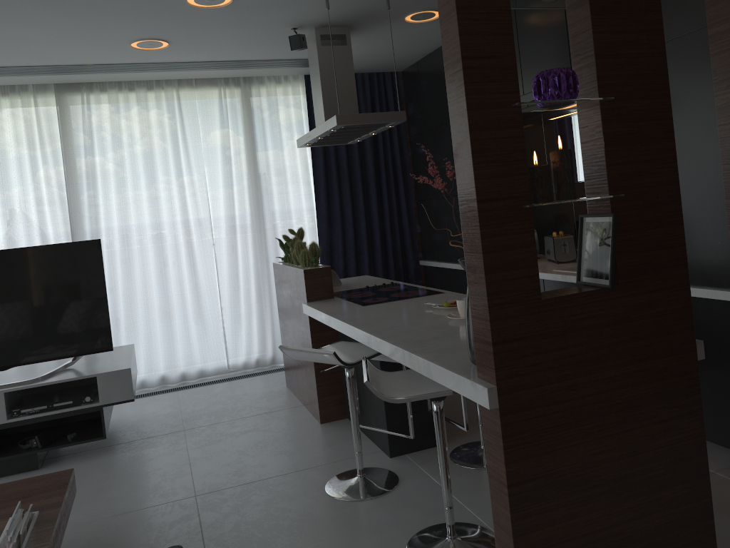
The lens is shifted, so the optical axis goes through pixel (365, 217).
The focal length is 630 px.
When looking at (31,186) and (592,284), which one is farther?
(31,186)

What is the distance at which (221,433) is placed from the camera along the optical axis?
3.94 metres

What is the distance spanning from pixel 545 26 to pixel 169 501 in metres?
3.34

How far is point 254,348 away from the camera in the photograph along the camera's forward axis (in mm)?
5545

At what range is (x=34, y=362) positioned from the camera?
149 inches

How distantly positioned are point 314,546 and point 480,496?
2.47ft

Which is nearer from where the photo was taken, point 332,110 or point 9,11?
point 9,11

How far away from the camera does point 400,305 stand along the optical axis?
340 cm

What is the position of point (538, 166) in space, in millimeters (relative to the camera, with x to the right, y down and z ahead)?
(512, -151, 1856)

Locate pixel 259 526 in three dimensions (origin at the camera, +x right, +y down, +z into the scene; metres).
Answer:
(-0.45, 1.31, 2.68)

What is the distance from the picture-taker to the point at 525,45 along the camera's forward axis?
13.2ft

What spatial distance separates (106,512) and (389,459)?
1.38 meters

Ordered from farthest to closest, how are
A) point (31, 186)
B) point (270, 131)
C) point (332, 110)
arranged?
point (270, 131)
point (31, 186)
point (332, 110)

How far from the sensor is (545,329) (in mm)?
1819

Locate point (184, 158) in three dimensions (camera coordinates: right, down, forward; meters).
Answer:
(-1.54, -0.50, 5.38)

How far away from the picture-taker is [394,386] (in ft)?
7.62

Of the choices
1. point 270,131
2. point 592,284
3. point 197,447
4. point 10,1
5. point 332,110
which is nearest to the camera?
point 592,284

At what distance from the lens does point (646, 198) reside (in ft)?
6.40

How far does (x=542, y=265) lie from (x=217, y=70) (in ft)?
9.81

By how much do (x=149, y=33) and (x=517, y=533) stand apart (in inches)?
139

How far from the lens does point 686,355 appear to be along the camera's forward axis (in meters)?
1.98

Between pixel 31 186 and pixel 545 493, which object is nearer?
pixel 545 493

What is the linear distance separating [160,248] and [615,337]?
13.7 ft
